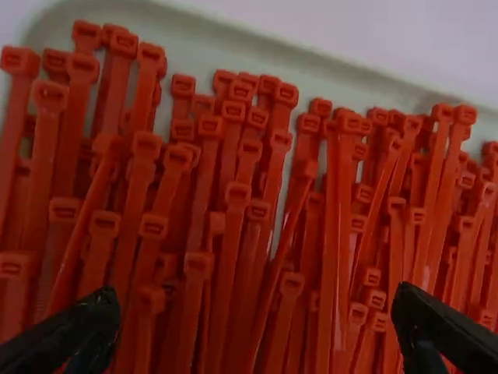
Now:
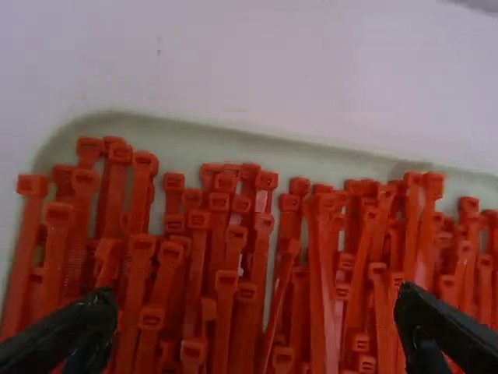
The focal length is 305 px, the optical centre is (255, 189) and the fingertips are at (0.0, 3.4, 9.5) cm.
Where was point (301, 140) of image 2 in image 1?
[327, 56]
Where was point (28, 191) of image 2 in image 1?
[15, 67]
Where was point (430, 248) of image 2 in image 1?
[453, 187]
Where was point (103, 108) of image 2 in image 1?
out of view
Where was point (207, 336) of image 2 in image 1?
[213, 251]
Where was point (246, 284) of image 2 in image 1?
[258, 201]
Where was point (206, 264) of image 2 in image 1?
[216, 175]
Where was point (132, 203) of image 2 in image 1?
[136, 101]
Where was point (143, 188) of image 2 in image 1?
[149, 85]
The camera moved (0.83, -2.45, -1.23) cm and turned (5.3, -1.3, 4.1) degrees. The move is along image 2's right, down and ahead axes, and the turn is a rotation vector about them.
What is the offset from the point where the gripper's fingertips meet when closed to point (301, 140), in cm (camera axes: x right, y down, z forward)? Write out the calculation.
Same point in image 1: (327, 56)
Lens distortion: small
Corrected for the turn = (327, 56) rotated by (-5.3, 1.3, -4.1) degrees = (323, 83)
Shift in y = 83 - 140 = -57 px
Pixels from centre = 83 - 189 = -106 px
Depth = (focal length × move down - pixels from centre × move ahead) / shift = (305 × (-2.45) - (-106) × (-1.23)) / (-57) = (-747.25 - 130.38) / (-57) = -877.63 / (-57) = 15.4 cm
Right of the camera = (x - centre x) × depth / focal length = (301 - 255) × 15.4 / 305 = 2.3 cm
Down from the camera = (y - centre y) × depth / focal length = (140 - 189) × 15.4 / 305 = -2.5 cm
Offset = (right, down, depth) - fingertips = (2.3, -2.5, 15.4) - (0.0, 3.4, 9.5) = (2.3, -5.9, 5.9) cm
Between the fingers? no
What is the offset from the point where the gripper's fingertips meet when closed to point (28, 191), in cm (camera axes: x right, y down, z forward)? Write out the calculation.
Same point in image 1: (15, 67)
Lens distortion: small
Corrected for the turn = (15, 67) rotated by (-5.3, 1.3, -4.1) degrees = (26, 117)
Shift in y = 117 - 191 = -74 px
Pixels from centre = 117 - 189 = -72 px
Depth = (focal length × move down - pixels from centre × move ahead) / shift = (305 × (-2.45) - (-72) × (-1.23)) / (-74) = (-747.25 - 88.56) / (-74) = -835.81 / (-74) = 11.3 cm
Right of the camera = (x - centre x) × depth / focal length = (28 - 255) × 11.3 / 305 = -8.4 cm
Down from the camera = (y - centre y) × depth / focal length = (191 - 189) × 11.3 / 305 = 0.1 cm
Offset = (right, down, depth) - fingertips = (-8.4, 0.1, 11.3) - (0.0, 3.4, 9.5) = (-8.4, -3.3, 1.8) cm
Between the fingers? no
